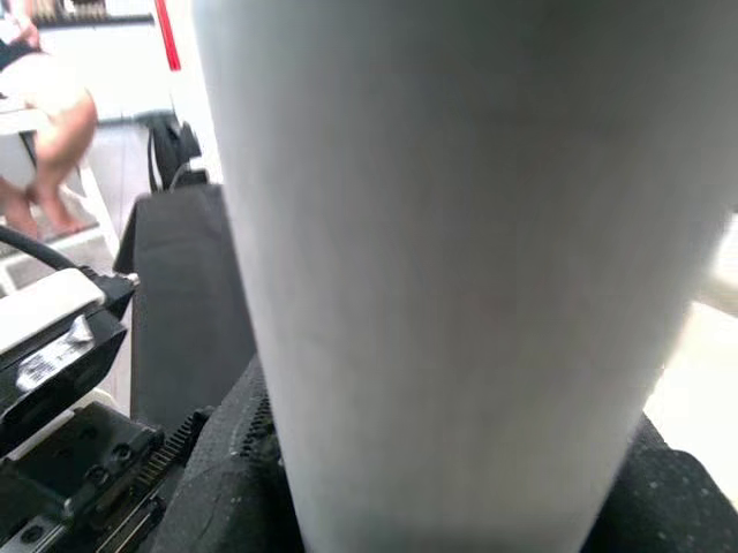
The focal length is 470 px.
How far is pixel (47, 469) located from pixel (659, 476) in millimeters?
I'd say 183 mm.
Which has the larger depth value, pixel (47, 469) or pixel (646, 478)?
Pixel (47, 469).
Which object lies further away from the lens, pixel (239, 65) or pixel (280, 469)?
I think pixel (280, 469).
distance camera pixel (602, 118)
Report lengths in millimeters.
I'd say 39 mm.
How far back from the lens is pixel (659, 476) in millimeters?
62 mm.
Could you work out the distance between pixel (602, 118) and pixel (280, 469) in millimeters?
Around 56 mm.
What's the depth to pixel (340, 404) in millimeters?
Roughly 56 mm from the viewpoint.
